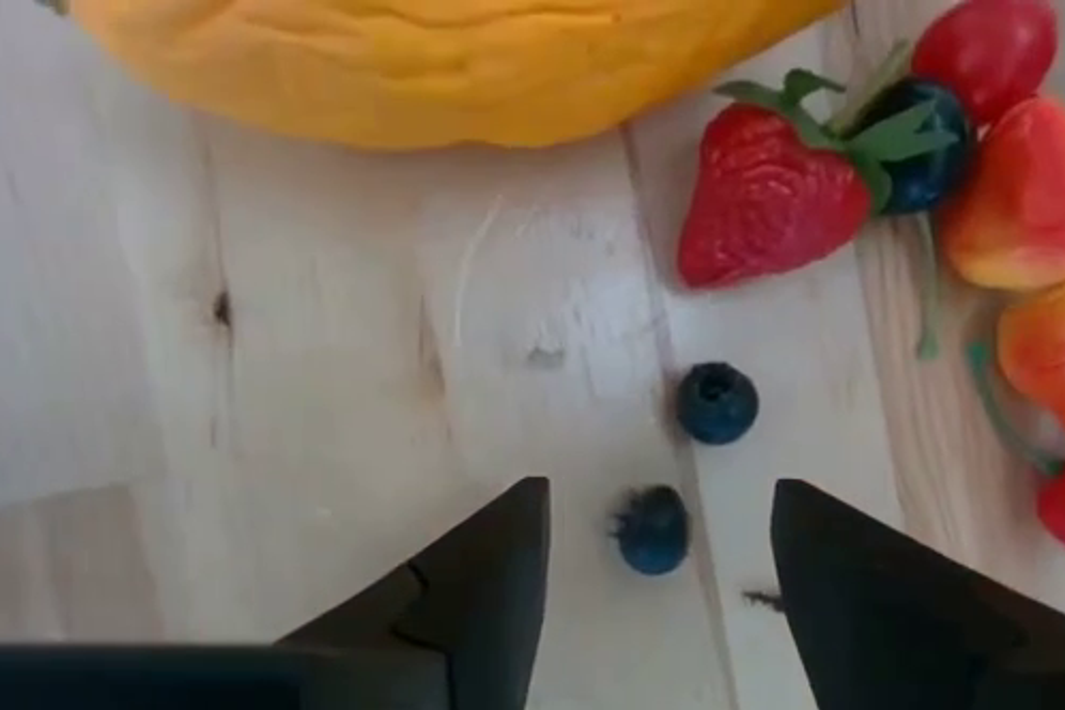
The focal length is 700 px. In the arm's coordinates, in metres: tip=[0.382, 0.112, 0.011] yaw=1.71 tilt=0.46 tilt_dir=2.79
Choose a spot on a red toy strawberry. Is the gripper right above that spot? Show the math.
Red toy strawberry: pixel (794, 182)
Spot straight below the gripper: (624, 492)
Error right in the picture ≈ 0.021 m
Error up in the picture ≈ 0.052 m
Picture right, in the arm's axes = (cos(yaw), sin(yaw)) = (cos(1.71), sin(1.71)) = (-0.139, 0.990)
Picture up, in the arm's axes = (-sin(yaw), cos(yaw)) = (-0.990, -0.139)
Move = error right · picture right + error up · picture up = 0.021 · (-0.139, 0.990) + 0.052 · (-0.990, -0.139) = (-0.054, 0.014) m
Target = tip + move = (0.382, 0.112) + (-0.054, 0.014) = (0.328, 0.126) m
Distance to move = √((-0.054)² + 0.014²) = 0.056 m
Lined up (within 0.02 m)? 0.056 ≥ 0.02, so no
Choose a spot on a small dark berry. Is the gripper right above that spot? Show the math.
Small dark berry: pixel (717, 394)
Spot straight below the gripper: (624, 492)
Error right in the picture ≈ 0.016 m
Error up in the picture ≈ 0.018 m
Picture right, in the arm's axes = (cos(yaw), sin(yaw)) = (cos(1.71), sin(1.71)) = (-0.139, 0.990)
Picture up, in the arm's axes = (-sin(yaw), cos(yaw)) = (-0.990, -0.139)
Move = error right · picture right + error up · picture up = 0.016 · (-0.139, 0.990) + 0.018 · (-0.990, -0.139) = (-0.020, 0.013) m
Target = tip + move = (0.382, 0.112) + (-0.020, 0.013) = (0.362, 0.125) m
Distance to move = √((-0.020)² + 0.013²) = 0.024 m
Lined up (within 0.02 m)? 0.024 ≥ 0.02, so no
